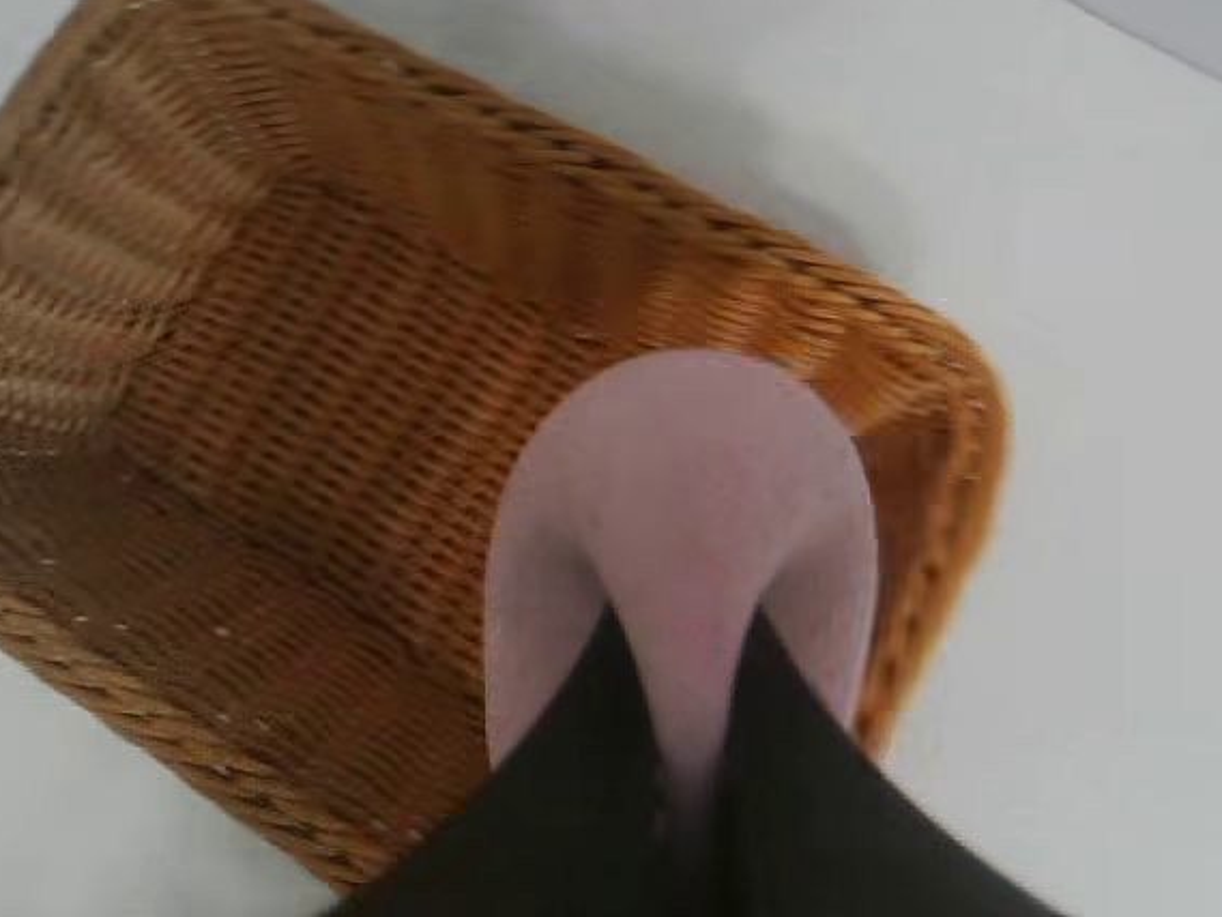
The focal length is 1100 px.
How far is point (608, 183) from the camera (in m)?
0.286
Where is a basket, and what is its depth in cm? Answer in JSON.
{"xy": [267, 381], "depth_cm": 35.3}
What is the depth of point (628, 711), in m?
0.090
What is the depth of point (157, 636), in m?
0.283
